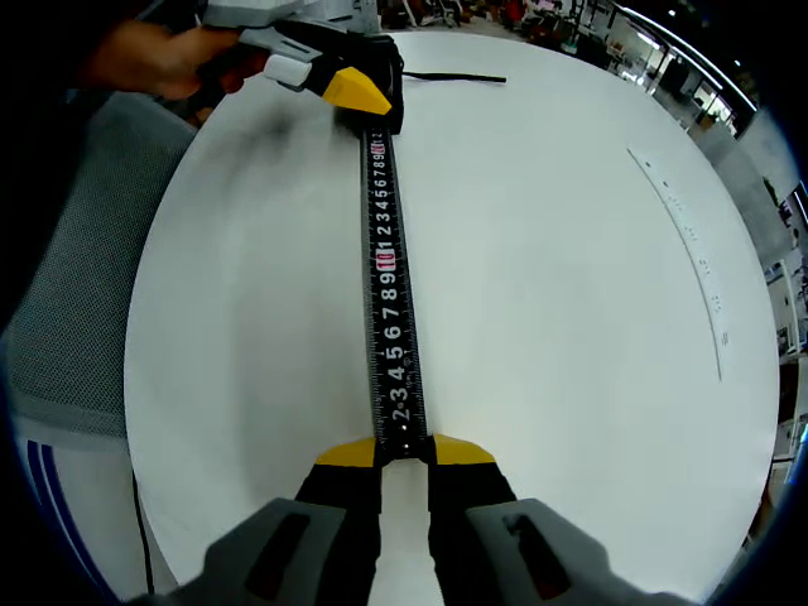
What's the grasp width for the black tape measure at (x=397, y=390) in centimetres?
I'd say 2.2 centimeters.
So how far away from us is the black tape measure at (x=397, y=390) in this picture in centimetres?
11.3 centimeters, roughly.
